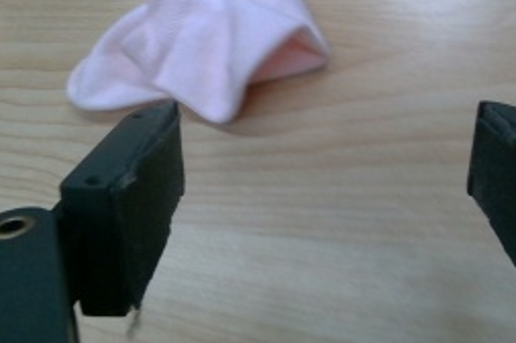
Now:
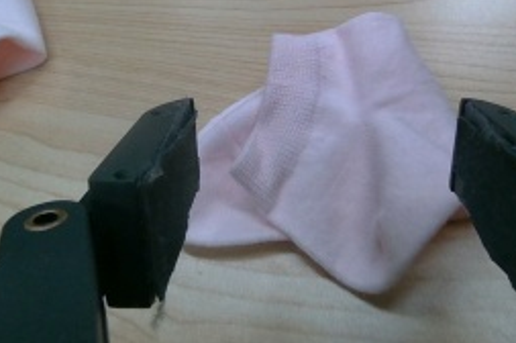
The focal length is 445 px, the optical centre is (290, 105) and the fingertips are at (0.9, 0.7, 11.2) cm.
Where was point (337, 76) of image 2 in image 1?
out of view
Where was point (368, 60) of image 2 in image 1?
out of view
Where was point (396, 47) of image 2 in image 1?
out of view
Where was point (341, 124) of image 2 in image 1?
[209, 11]
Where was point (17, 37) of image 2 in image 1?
out of view
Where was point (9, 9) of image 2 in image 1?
out of view
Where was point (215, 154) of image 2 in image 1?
[112, 47]
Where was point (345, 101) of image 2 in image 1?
out of view
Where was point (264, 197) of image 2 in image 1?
[148, 67]
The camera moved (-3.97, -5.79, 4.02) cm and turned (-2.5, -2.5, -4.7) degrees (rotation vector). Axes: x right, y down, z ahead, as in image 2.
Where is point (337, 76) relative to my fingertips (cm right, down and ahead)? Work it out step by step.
Same point in image 1: out of view, so can't triangulate
Depth ≈ 16.0 cm
Right of the camera = (x - centre x) * depth / focal length = (337 - 290) * 16.0 / 445 = 1.7 cm
Down from the camera = (y - centre y) * depth / focal length = (76 - 105) * 16.0 / 445 = -1.0 cm
Offset = (right, down, depth) - fingertips = (1.7, -1.0, 16.0) - (0.9, 0.7, 11.2) = (0.8, -1.7, 4.8) cm
Between the fingers? no
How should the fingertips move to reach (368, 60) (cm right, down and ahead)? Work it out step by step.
Same point in image 1: out of view, so can't triangulate
Depth ≈ 16.1 cm
Right of the camera = (x - centre x) * depth / focal length = (368 - 290) * 16.1 / 445 = 2.8 cm
Down from the camera = (y - centre y) * depth / focal length = (60 - 105) * 16.1 / 445 = -1.6 cm
Offset = (right, down, depth) - fingertips = (2.8, -1.6, 16.1) - (0.9, 0.7, 11.2) = (1.9, -2.3, 4.9) cm
Between the fingers? no
